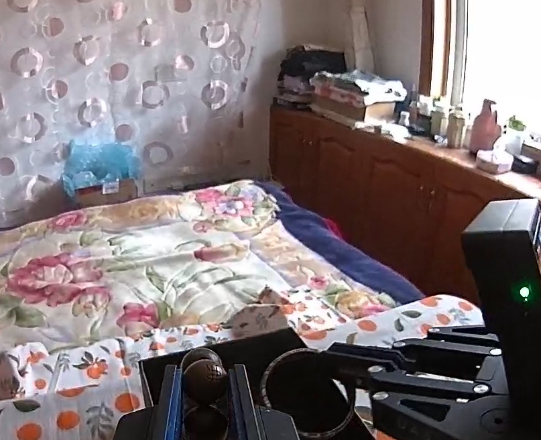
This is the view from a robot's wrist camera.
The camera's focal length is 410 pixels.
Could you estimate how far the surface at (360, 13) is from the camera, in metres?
1.975 metres.
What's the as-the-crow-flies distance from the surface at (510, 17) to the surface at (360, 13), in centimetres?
79.5 centimetres.
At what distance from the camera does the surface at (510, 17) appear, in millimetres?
1523 millimetres.
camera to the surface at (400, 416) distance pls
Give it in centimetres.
16.4 centimetres.
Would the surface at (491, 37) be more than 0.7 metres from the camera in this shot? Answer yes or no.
Yes.
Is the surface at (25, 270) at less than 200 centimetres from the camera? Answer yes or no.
Yes.
